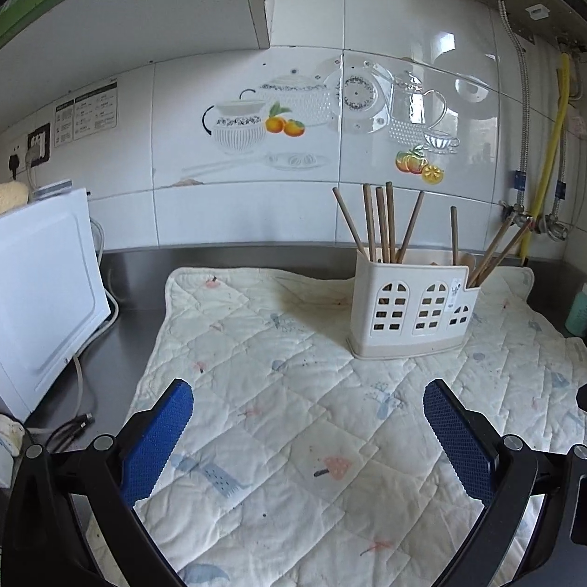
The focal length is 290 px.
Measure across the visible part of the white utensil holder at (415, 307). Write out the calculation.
Actual span: about 15.6 cm
Edges: (412, 356), (415, 249)
Span in pixels = sqrt((415 - 412)^2 + (356 - 249)^2) = 107 px
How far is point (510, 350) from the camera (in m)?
0.402
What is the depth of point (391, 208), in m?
0.281
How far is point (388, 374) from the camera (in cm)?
36.2
